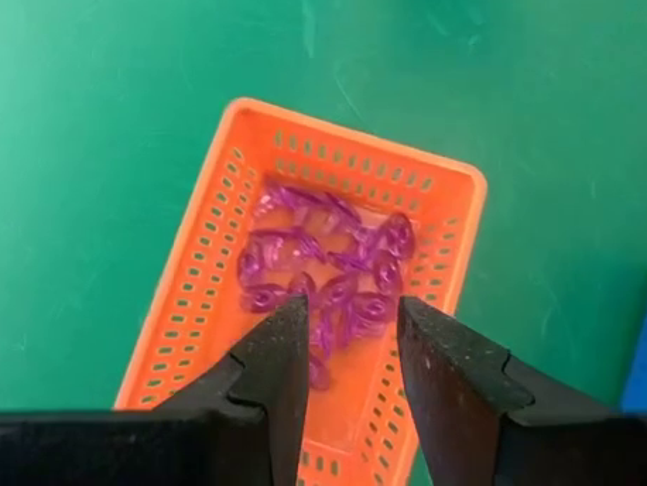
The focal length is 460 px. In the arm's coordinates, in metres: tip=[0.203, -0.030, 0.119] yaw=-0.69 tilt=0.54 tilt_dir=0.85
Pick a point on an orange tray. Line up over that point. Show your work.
Orange tray: pixel (273, 141)
Going straight down, the gripper lands at: (330, 320)
Gap right in the image ≈ -0.028 m
Gap up in the image ≈ 0.081 m
Image right, in the arm's axes = (cos(yaw), sin(yaw)) = (cos(-0.69), sin(-0.69)) = (0.771, -0.637)
Image up, in the arm's axes = (-sin(yaw), cos(yaw)) = (0.637, 0.771)
Move = gap right × image right + gap up × image up = -0.028 × (0.771, -0.637) + 0.081 × (0.637, 0.771) = (0.030, 0.080) m
New position = tip + move = (0.203, -0.030) + (0.030, 0.080) = (0.233, 0.050) m
Distance to move = √(0.030² + 0.080²) = 0.085 m
Lined up already (within 0.02 m)? 0.085 ≥ 0.02, so no
